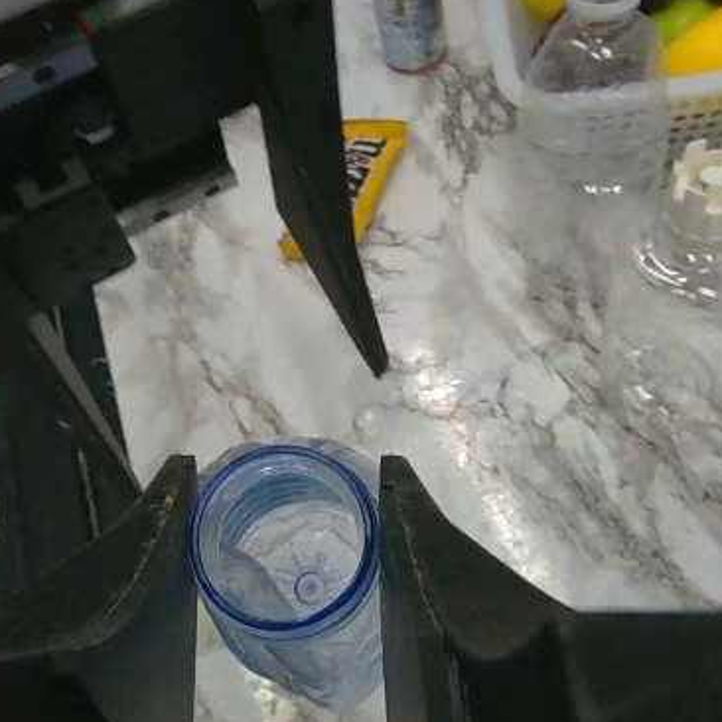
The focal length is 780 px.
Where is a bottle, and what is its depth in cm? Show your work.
Pixel: (592, 123)
Opposite edges: (519, 118), (667, 118)
Size in pixels = 667 - 519 = 148 px
Physical size: about 7.2 cm
Depth = focal length * physical size / size in pixels = 780 * 7.2 / 148 = 37.9 cm
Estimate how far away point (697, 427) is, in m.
0.437
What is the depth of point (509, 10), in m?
0.500
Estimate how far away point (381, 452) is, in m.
0.475
